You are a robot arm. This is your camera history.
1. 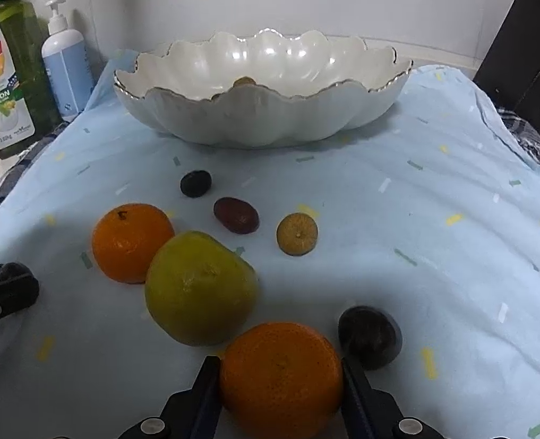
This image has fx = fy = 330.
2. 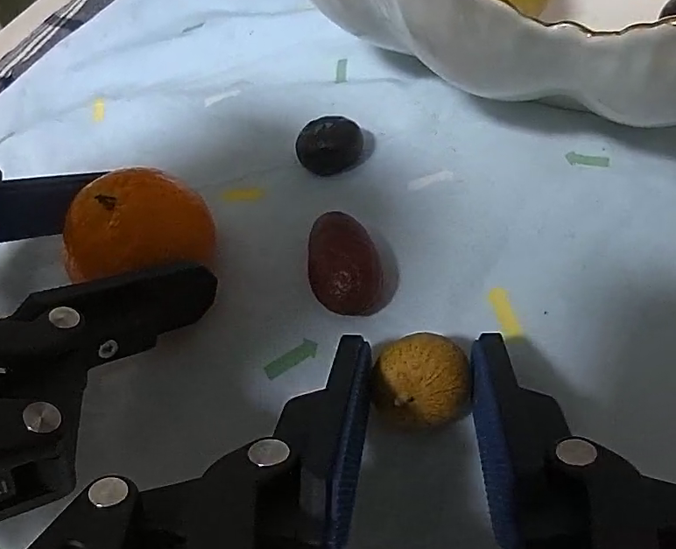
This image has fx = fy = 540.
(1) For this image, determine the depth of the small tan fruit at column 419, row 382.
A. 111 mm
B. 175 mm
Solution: A. 111 mm
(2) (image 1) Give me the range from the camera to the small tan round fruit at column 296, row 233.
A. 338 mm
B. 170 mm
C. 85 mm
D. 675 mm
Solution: B. 170 mm
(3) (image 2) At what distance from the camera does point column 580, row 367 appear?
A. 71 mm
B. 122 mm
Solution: B. 122 mm
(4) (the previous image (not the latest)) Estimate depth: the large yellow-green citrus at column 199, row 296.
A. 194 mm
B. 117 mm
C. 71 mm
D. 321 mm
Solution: B. 117 mm
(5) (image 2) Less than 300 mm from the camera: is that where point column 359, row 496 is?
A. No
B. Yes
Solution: B. Yes
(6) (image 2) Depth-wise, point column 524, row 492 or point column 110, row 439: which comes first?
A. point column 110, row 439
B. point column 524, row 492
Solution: B. point column 524, row 492
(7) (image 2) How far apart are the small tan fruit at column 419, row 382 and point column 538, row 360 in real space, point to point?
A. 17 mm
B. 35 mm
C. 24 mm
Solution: B. 35 mm
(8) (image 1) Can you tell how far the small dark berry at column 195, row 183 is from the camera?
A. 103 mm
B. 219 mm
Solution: B. 219 mm
